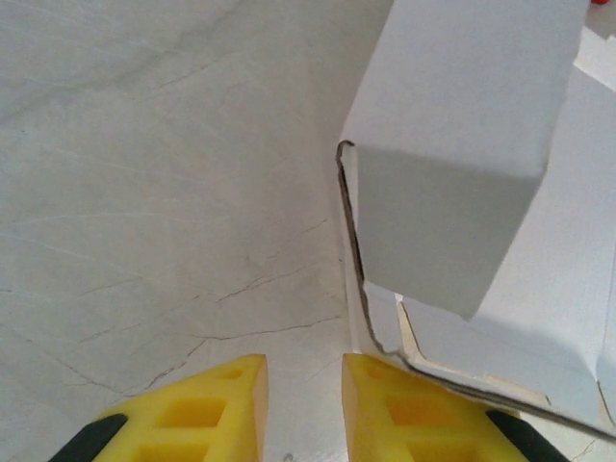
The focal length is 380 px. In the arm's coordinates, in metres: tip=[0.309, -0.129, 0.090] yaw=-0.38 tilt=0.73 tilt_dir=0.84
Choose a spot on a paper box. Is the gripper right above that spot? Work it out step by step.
Paper box: at (479, 241)
Where the gripper would land: (254, 351)
Offset right in the image ≈ 0.010 m
Offset up in the image ≈ 0.024 m
Image right, in the arm's axes = (cos(yaw), sin(yaw)) = (cos(-0.38), sin(-0.38)) = (0.929, -0.371)
Image up, in the arm's axes = (-sin(yaw), cos(yaw)) = (0.371, 0.929)
Move = offset right × image right + offset up × image up = 0.010 × (0.929, -0.371) + 0.024 × (0.371, 0.929) = (0.018, 0.019) m
New position = tip + move = (0.309, -0.129) + (0.018, 0.019) = (0.327, -0.110) m
Length of the move = √(0.018² + 0.019²) = 0.026 m
Lined up (within 0.02 m)? 0.026 ≥ 0.02, so no
